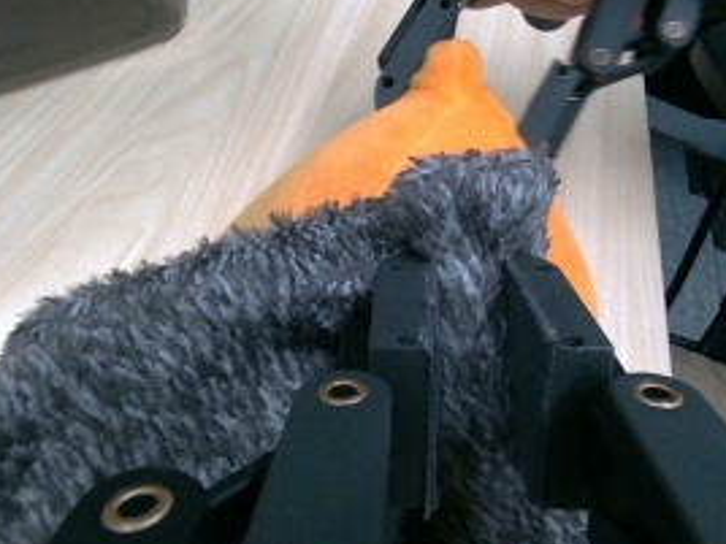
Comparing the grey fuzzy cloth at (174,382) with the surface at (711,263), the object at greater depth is the surface at (711,263).
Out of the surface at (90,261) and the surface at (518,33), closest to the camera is the surface at (90,261).
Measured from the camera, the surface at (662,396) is 7 cm away.
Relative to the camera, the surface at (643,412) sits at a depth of 6 cm.
